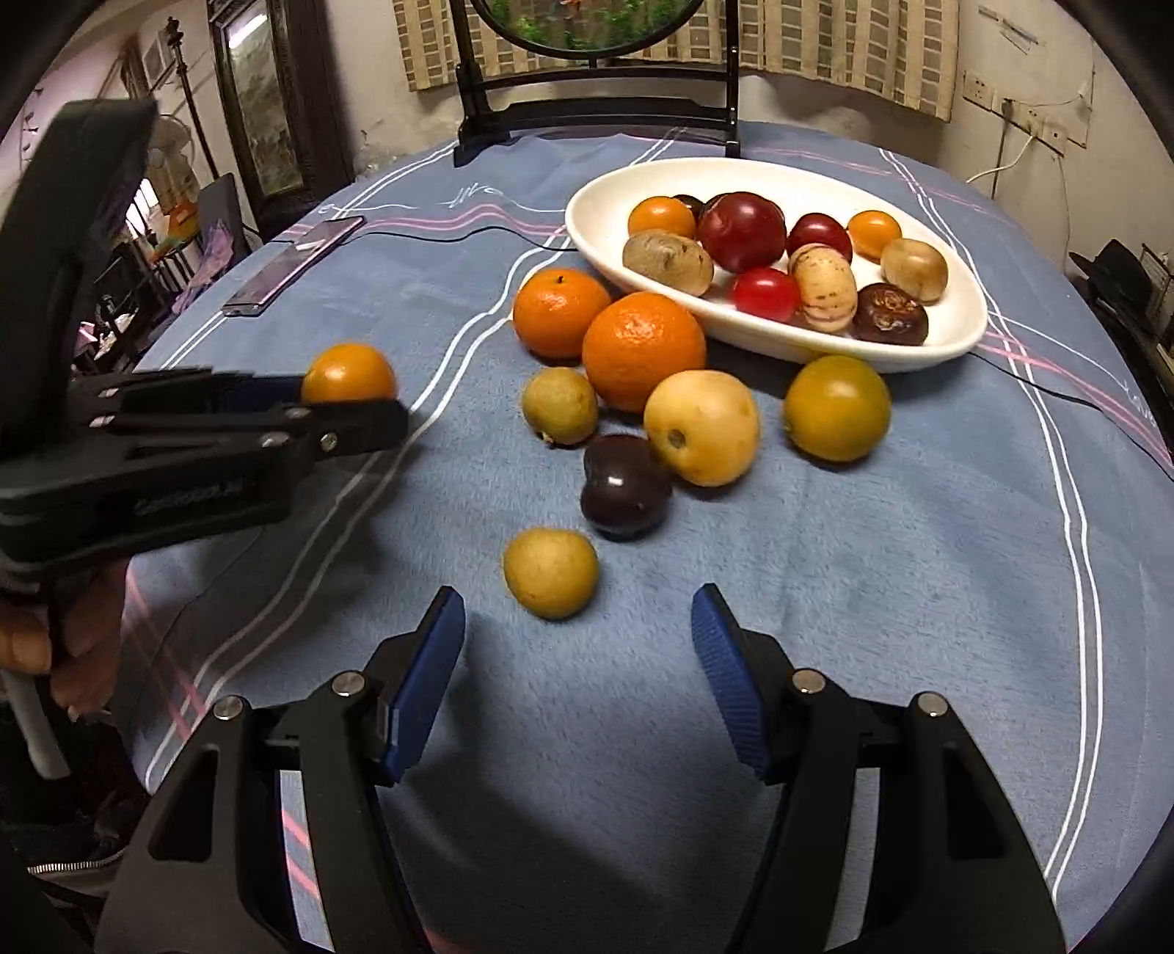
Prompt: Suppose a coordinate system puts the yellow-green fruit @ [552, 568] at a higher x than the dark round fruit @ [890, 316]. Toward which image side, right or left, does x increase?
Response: Left.

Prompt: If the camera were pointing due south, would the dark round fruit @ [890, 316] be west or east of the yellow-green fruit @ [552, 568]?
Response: West.

